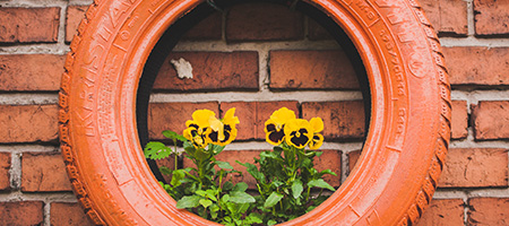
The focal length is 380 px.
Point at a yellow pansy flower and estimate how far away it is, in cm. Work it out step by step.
Pixel: (223, 129)
Opposite edges: (212, 142), (234, 107)
Size in pixels = sqrt((234 - 212)^2 + (142 - 107)^2) = 41 px
True size ≈ 5.5 cm
Depth = focal length * true size / size in pixels = 380 * 5.5 / 41 = 51.0 cm
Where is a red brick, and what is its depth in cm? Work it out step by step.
Pixel: (210, 71)
Opposite edges: (157, 75), (257, 69)
Size in pixels = sqrt((257 - 157)^2 + (75 - 69)^2) = 100 px
True size ≈ 17.4 cm
Depth = focal length * true size / size in pixels = 380 * 17.4 / 100 = 66.1 cm
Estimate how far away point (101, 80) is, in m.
0.519
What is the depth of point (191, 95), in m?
0.672
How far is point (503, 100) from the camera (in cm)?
64.4
